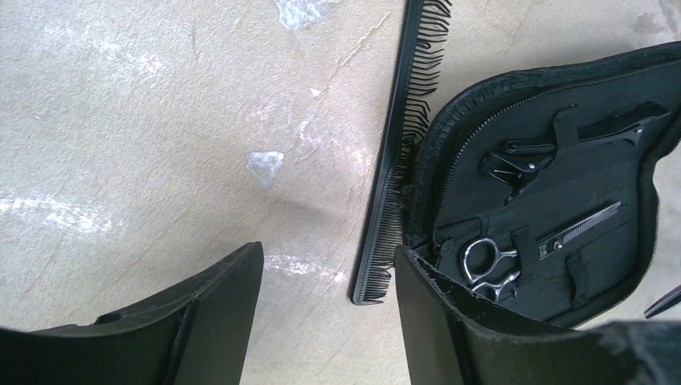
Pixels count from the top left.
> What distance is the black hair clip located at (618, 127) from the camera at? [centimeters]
19.6cm
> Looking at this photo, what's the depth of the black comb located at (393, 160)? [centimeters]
18.2cm
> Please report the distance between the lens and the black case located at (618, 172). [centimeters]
25.0cm
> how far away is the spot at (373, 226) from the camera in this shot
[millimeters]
186mm
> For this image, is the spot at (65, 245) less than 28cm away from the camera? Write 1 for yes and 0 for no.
1
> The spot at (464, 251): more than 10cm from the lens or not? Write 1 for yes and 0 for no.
1
